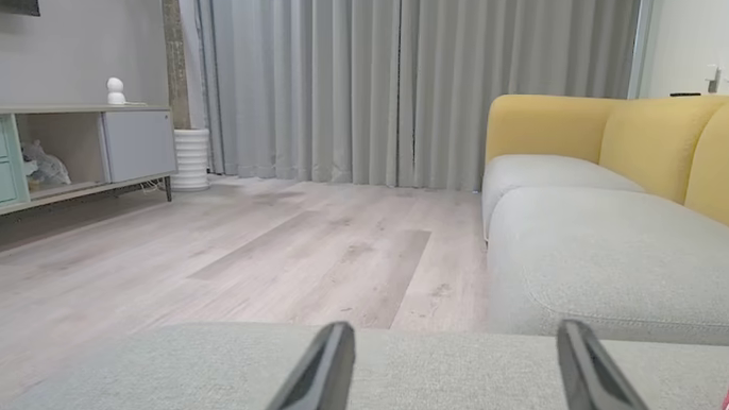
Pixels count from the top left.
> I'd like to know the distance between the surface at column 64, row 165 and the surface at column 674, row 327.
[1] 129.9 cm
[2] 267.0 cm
2
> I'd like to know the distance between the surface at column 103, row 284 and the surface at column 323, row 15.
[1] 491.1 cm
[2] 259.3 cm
2
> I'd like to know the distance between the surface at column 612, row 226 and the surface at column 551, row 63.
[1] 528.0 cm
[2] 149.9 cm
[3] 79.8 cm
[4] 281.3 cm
4
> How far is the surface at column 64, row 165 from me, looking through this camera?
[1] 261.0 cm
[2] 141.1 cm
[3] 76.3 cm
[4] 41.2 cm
1
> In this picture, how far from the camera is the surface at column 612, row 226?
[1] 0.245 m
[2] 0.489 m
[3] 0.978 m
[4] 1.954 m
3
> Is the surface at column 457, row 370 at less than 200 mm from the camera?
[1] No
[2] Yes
1
